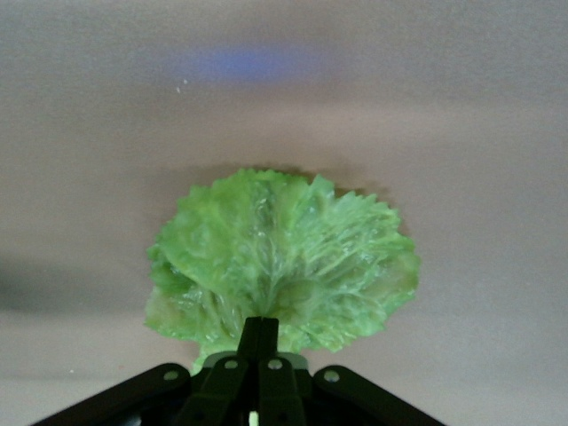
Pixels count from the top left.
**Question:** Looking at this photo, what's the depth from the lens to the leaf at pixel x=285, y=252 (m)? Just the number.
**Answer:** 0.138

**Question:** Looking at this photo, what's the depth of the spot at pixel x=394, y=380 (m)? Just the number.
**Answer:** 0.211

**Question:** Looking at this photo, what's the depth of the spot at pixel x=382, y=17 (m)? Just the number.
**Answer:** 0.100

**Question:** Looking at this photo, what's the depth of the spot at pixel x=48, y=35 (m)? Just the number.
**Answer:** 0.109

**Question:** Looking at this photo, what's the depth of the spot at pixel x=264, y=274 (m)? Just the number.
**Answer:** 0.140

